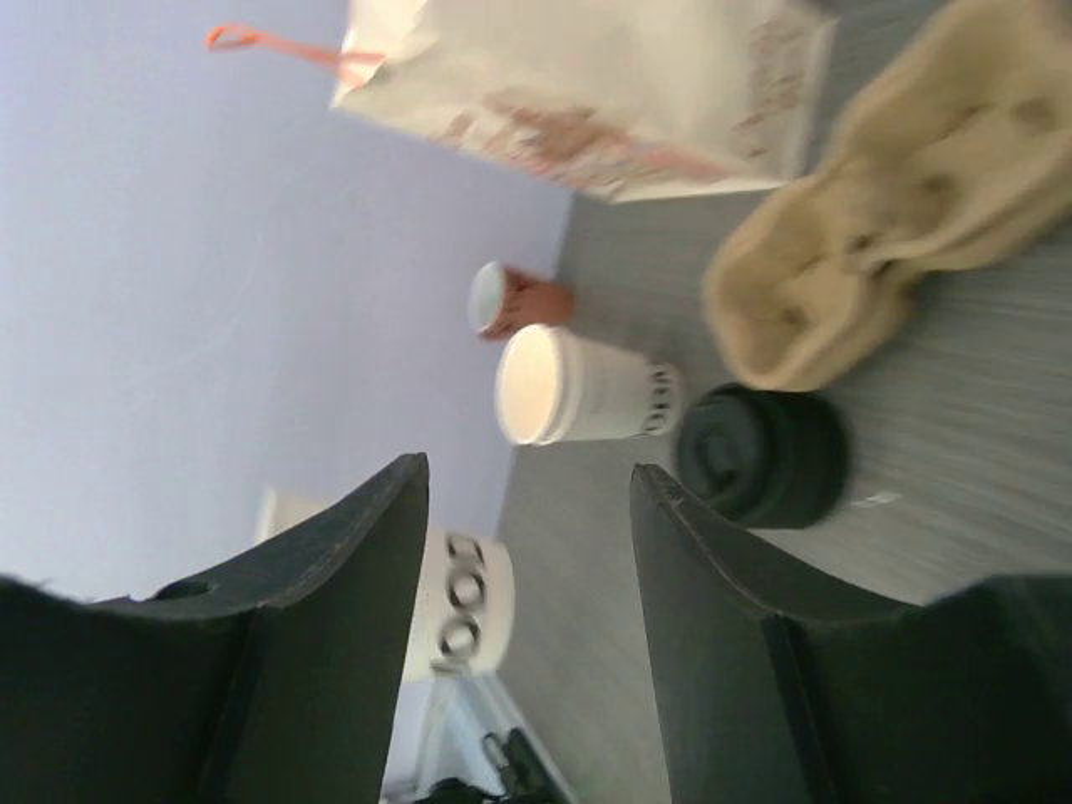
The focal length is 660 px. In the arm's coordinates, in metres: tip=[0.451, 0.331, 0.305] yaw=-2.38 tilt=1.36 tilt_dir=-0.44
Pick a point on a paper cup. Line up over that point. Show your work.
Paper cup: pixel (566, 386)
Where the gripper would land: right of the image
Error right in the image ≈ -0.240 m
Error up in the image ≈ 0.113 m
Image right, in the arm's axes = (cos(yaw), sin(yaw)) = (cos(-2.38), sin(-2.38)) = (-0.724, -0.690)
Image up, in the arm's axes = (-sin(yaw), cos(yaw)) = (0.690, -0.724)
Move = error right · image right + error up · image up = -0.240 · (-0.724, -0.690) + 0.113 · (0.690, -0.724) = (0.252, 0.084) m
Target = tip + move = (0.451, 0.331) + (0.252, 0.084) = (0.703, 0.415) m
Distance to move = √(0.252² + 0.084²) = 0.266 m
Lined up before the move (within 0.02 m)? 0.266 ≥ 0.02, so no
